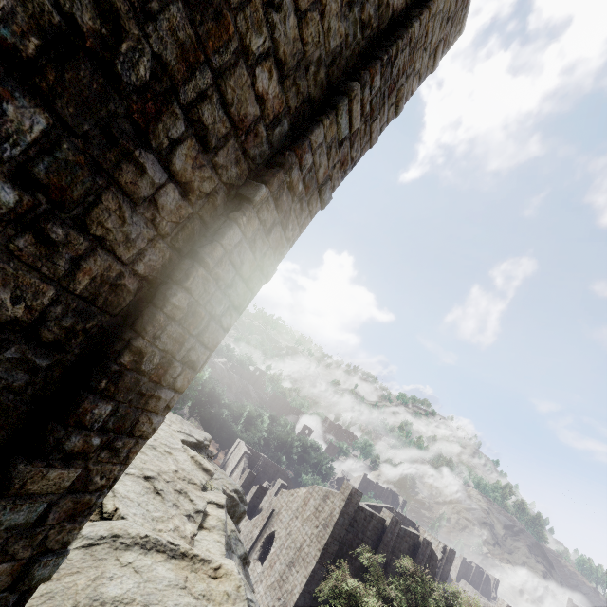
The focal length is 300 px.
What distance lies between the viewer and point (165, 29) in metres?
2.44

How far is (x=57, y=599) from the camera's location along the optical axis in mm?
4008

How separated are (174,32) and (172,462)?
10686mm

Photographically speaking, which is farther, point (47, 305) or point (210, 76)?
point (210, 76)

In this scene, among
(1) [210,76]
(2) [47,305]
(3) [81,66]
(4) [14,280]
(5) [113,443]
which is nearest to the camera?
(3) [81,66]

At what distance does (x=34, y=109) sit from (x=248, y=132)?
6.77ft

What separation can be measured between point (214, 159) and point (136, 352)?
2232 mm

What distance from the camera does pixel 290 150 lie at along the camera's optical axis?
4.07 m

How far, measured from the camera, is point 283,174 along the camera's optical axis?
3990mm

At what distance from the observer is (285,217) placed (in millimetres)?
4430

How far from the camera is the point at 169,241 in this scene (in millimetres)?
3273

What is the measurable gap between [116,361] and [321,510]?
29.9 meters

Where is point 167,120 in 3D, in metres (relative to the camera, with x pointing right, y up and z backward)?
(-1.23, 1.65, -2.75)

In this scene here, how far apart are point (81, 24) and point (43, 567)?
16.4ft

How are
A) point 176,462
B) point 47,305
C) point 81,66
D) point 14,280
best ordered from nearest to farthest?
point 81,66
point 14,280
point 47,305
point 176,462

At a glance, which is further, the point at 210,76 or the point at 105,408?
the point at 105,408

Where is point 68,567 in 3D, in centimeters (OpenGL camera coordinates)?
(-351, -395, -454)

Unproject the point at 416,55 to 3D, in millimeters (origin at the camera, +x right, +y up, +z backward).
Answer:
(2101, 4597, -5625)

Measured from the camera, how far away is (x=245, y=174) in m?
3.81

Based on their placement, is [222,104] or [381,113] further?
[381,113]

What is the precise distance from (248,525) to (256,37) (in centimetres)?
4132

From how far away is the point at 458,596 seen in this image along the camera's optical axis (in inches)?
750

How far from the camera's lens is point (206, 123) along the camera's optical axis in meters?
3.08
